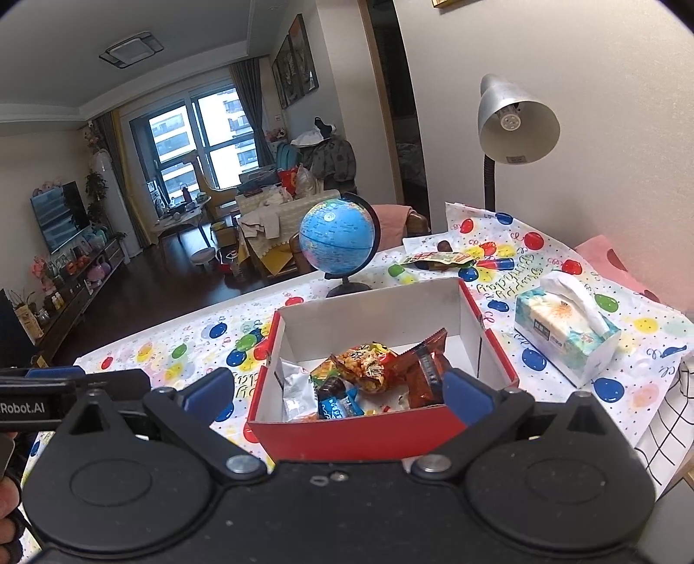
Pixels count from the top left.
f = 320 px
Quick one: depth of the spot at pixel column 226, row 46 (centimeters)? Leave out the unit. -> 317.4
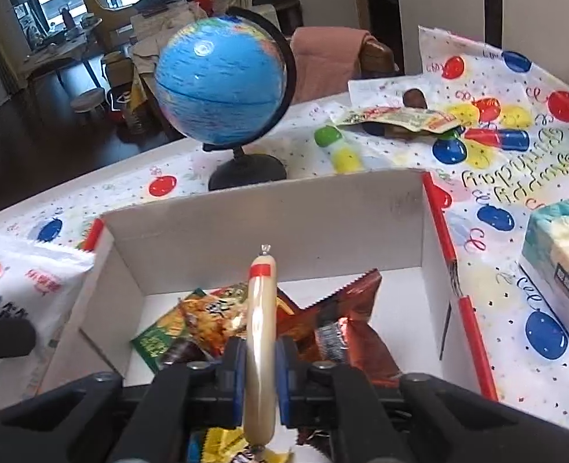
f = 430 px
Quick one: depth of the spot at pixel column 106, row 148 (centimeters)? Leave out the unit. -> 238.7
